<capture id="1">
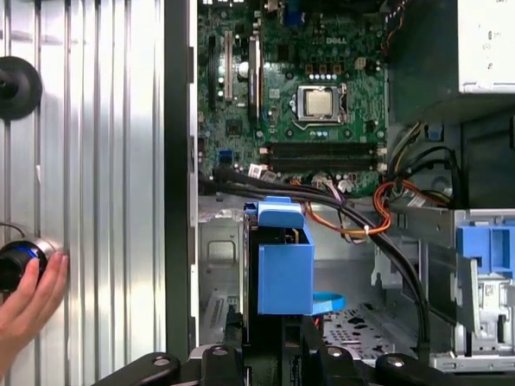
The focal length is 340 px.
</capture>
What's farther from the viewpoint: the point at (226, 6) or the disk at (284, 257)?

The point at (226, 6)

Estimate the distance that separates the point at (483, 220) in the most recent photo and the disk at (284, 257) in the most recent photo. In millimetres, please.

Roughly 259 millimeters

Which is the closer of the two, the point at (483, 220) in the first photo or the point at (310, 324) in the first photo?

The point at (310, 324) in the first photo

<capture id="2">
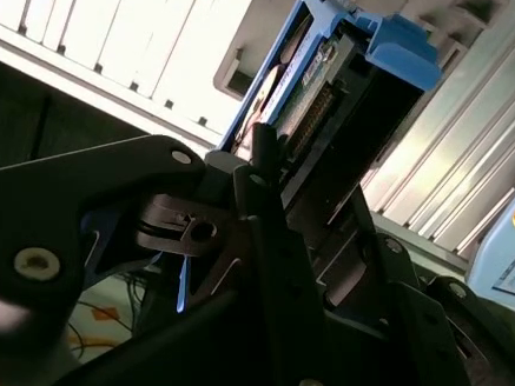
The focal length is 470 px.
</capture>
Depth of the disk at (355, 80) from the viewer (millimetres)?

Roughly 127 millimeters

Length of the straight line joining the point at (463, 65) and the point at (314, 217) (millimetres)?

Roughly 414 millimeters

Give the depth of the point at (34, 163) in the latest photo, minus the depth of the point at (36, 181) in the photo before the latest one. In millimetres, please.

-357 millimeters

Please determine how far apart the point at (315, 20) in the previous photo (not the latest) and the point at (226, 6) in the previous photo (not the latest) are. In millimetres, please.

Roughly 116 millimeters

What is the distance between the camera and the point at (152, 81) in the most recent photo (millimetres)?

Roughly 495 millimeters

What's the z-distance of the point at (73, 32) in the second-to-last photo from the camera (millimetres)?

Roughly 445 millimeters

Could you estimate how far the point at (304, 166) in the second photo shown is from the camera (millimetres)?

Roughly 137 millimeters

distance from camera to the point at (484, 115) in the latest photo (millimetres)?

Roughly 503 millimeters

